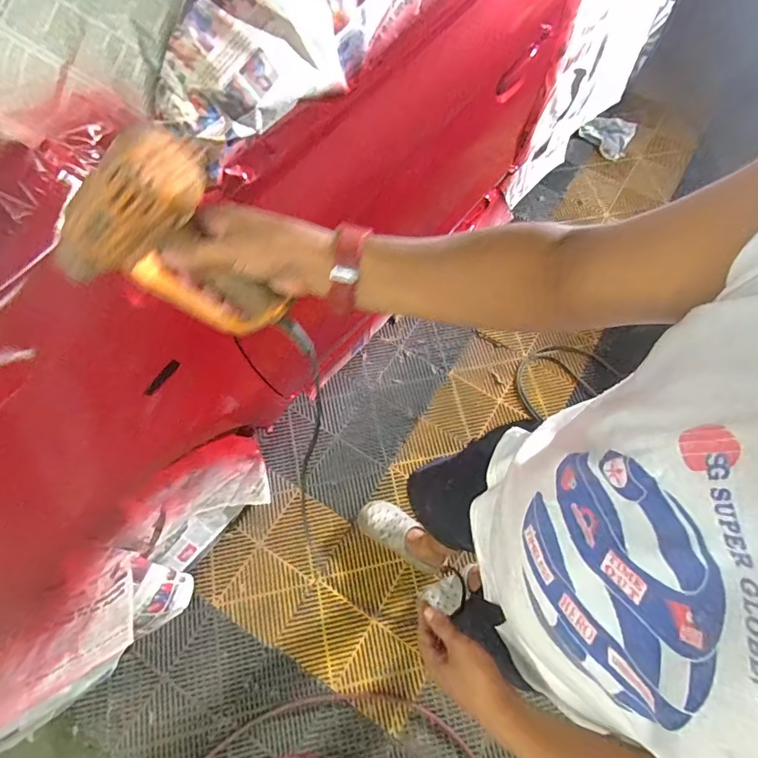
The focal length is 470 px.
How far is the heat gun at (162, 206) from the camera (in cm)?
46.0
